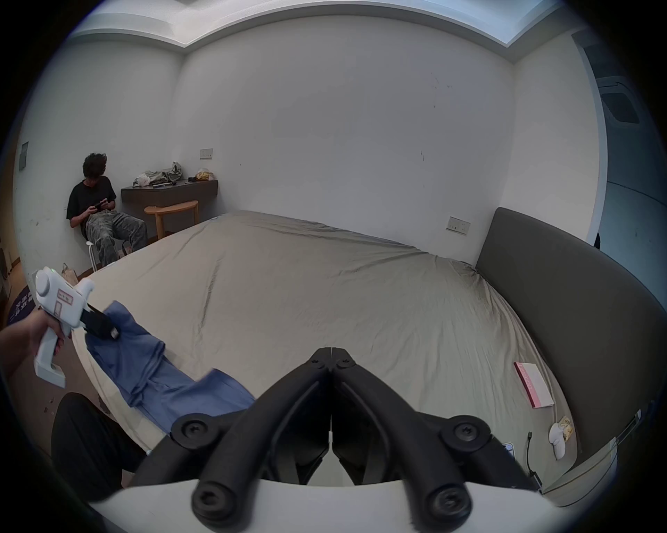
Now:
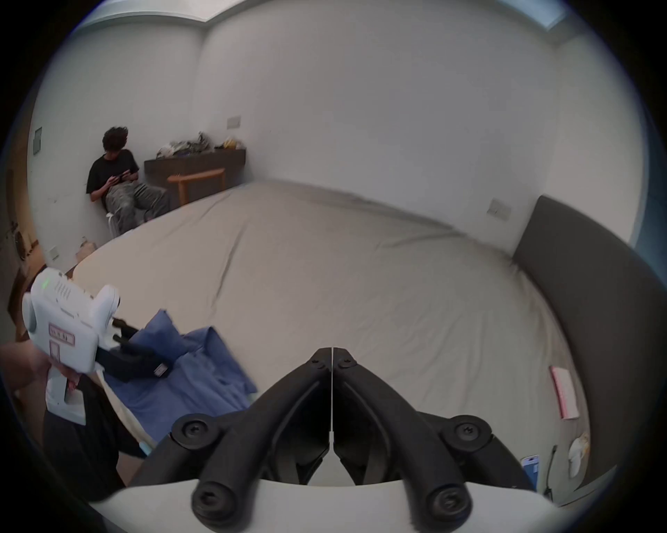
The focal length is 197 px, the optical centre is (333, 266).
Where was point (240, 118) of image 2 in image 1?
[212, 151]
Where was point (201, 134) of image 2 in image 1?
[175, 164]
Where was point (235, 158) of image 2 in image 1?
[207, 190]
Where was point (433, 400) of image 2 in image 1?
hidden
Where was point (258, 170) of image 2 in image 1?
[230, 202]
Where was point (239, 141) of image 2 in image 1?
[211, 173]
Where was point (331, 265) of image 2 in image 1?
[299, 293]
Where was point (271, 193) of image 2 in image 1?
[243, 225]
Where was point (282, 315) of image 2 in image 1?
[259, 338]
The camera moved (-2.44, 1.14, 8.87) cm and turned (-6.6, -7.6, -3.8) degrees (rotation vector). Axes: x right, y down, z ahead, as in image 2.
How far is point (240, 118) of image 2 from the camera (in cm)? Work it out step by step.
Match in image 1: (212, 151)
Lens distortion: too large to triangulate
Depth ≈ 125.8 cm
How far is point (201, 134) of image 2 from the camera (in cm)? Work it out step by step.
Match in image 1: (175, 164)
Lens distortion: too large to triangulate
Depth ≈ 128.6 cm
